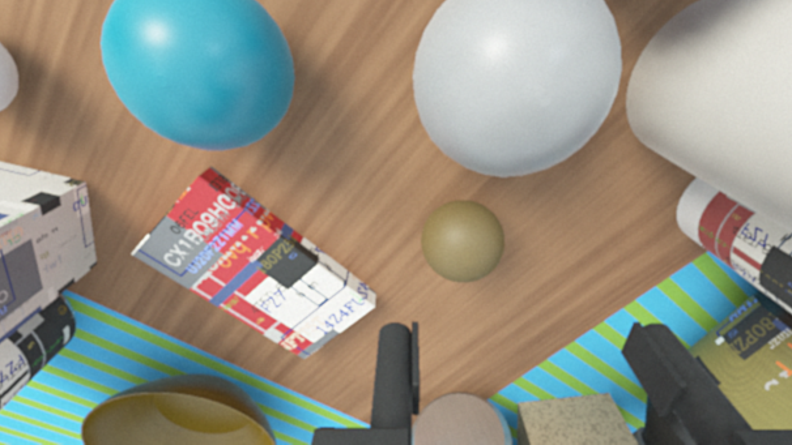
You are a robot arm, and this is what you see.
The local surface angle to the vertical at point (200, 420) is 90°.
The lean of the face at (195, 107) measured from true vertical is 67°.
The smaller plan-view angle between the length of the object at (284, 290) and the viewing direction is 44°.
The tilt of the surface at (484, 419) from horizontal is 90°.
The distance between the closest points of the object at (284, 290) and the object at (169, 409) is 4.5 centimetres.
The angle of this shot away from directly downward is 31°.
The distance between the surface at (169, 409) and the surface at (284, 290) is 15.9 centimetres.
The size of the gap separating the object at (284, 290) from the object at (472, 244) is 4.6 centimetres.
